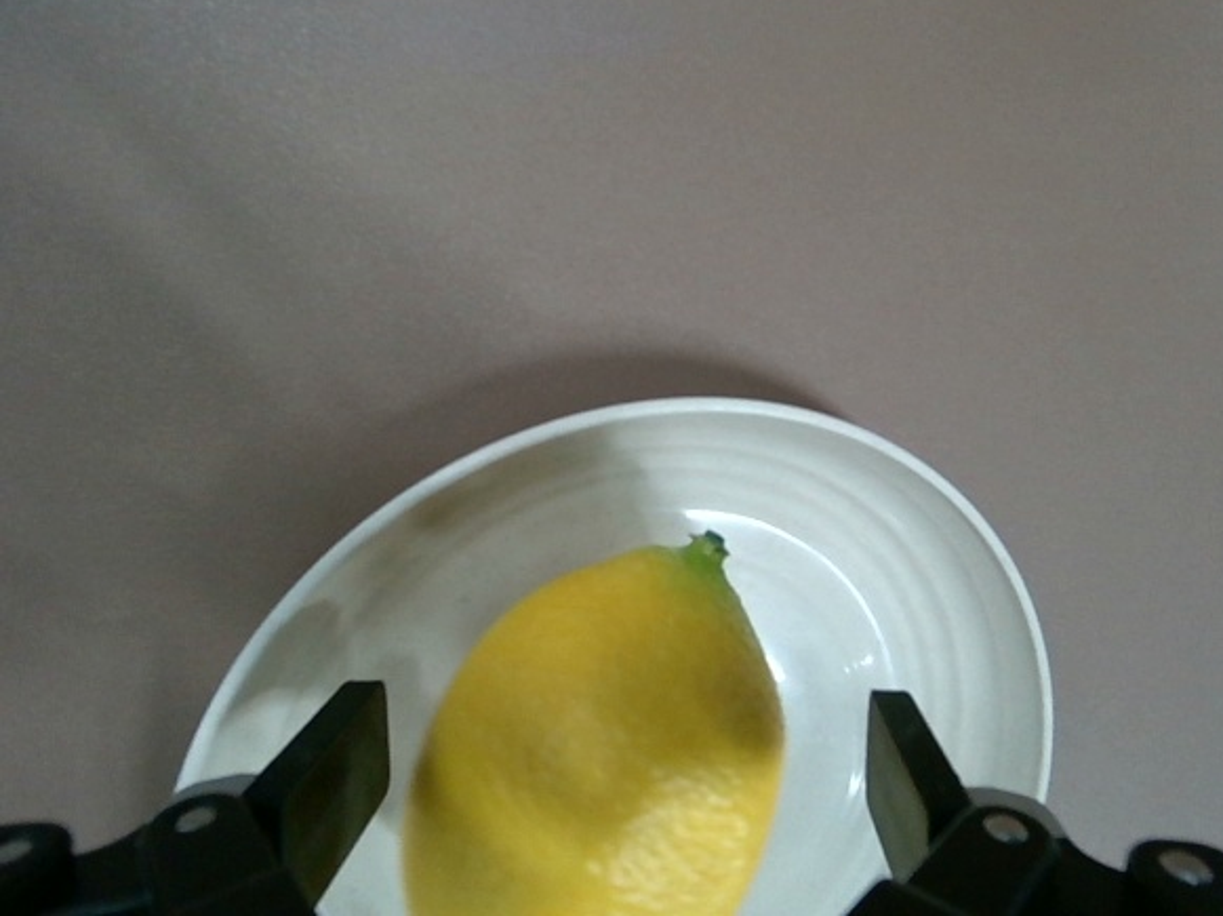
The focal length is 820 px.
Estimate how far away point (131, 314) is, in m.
0.15
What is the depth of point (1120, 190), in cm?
21.5
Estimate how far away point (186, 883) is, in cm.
9.1
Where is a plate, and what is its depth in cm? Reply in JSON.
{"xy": [872, 580], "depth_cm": 19.5}
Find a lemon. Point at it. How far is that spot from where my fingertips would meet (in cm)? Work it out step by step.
Where the fingertips would meet: at (629, 728), depth ≈ 16.4 cm
Lemon: at (596, 778), depth ≈ 13.6 cm
Forward = object depth − fingertip depth = 13.6 − 16.4 = -2.8 cm
Right of the fingertips ≈ -0.4 cm
Down from the fingertips ≈ -0.2 cm
Distance = √(forward² + right² + down²) = √((-2.8)² + (-0.4)² + (-0.2)²) = 2.8 cm
